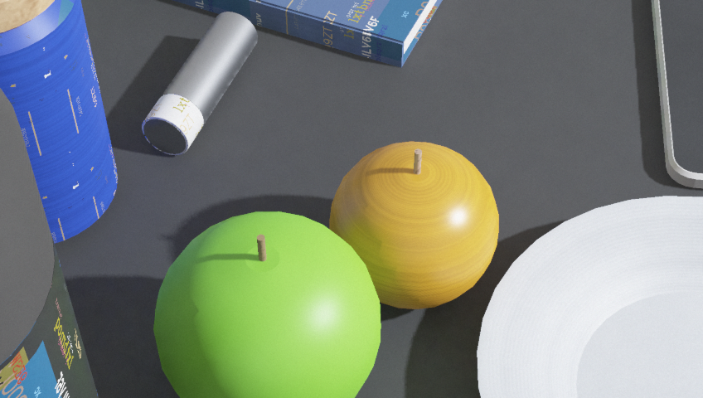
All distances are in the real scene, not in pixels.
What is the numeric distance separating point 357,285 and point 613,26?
0.232m

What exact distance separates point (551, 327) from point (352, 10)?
0.183 m

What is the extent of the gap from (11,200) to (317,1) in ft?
1.054

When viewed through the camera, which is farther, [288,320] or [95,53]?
[95,53]

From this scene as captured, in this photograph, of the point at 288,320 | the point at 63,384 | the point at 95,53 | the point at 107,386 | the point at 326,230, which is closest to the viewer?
the point at 63,384

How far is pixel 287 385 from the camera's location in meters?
0.371

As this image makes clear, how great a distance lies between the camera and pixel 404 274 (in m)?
0.415

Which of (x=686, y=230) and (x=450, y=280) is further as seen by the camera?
(x=686, y=230)

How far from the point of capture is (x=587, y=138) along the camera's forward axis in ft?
1.667

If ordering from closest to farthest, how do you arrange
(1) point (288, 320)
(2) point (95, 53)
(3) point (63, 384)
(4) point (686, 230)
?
(3) point (63, 384)
(1) point (288, 320)
(4) point (686, 230)
(2) point (95, 53)

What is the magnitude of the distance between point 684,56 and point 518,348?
0.585 ft

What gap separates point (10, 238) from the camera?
242mm

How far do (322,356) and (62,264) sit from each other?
138 mm

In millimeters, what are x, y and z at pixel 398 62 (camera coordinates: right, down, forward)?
(21, -60, 535)

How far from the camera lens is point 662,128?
509 mm

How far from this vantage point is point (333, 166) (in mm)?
498

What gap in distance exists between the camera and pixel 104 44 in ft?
1.794

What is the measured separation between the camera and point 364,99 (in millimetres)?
523

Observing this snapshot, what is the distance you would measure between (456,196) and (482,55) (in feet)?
0.469

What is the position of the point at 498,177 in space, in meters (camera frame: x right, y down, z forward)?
(0.060, -0.009, 0.494)

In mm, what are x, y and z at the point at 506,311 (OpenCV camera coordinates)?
(55, 40, 429)

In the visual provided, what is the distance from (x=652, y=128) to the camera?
51.2 centimetres
